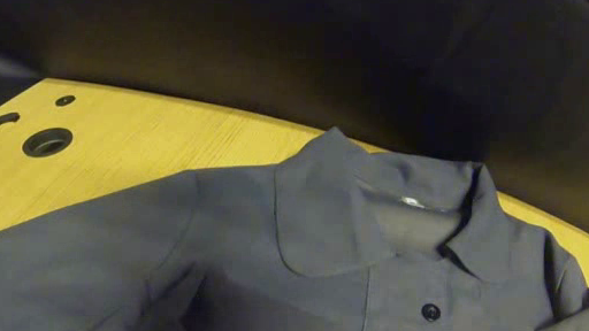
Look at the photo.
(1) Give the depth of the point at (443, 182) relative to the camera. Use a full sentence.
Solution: The point at (443, 182) sits 33.6 centimetres from the camera.
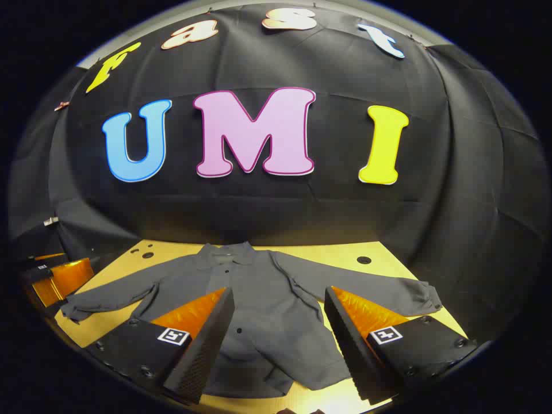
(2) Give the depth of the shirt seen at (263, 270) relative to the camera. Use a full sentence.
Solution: The shirt seen at (263, 270) sits 52.4 centimetres from the camera.
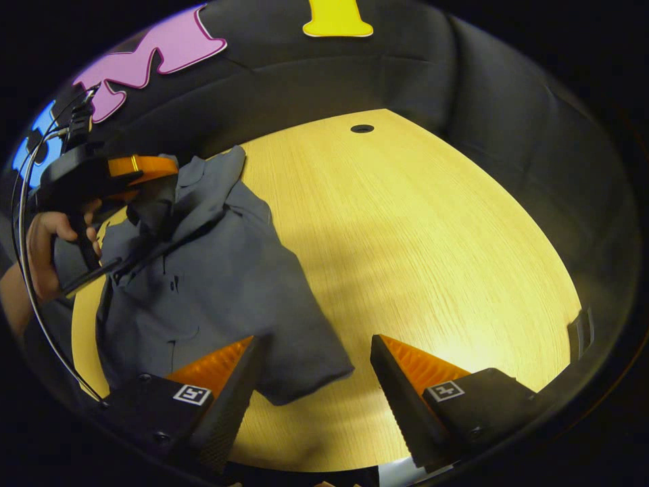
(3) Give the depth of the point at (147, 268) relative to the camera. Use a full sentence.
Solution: The point at (147, 268) sits 28.2 centimetres from the camera.
